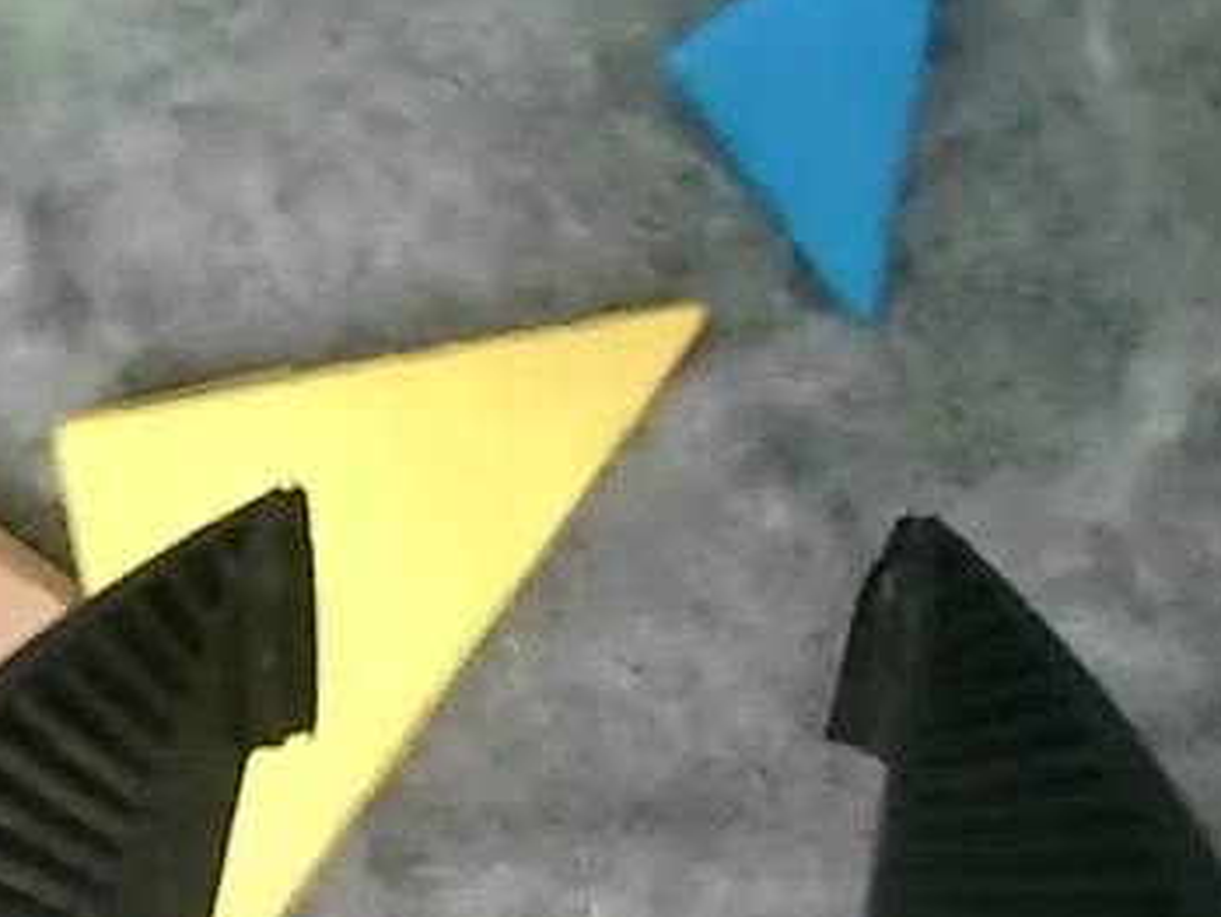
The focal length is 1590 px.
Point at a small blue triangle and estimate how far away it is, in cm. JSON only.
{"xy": [830, 82], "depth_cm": 15.6}
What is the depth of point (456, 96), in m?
0.167
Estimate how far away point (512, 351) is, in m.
0.164
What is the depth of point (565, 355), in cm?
16.4
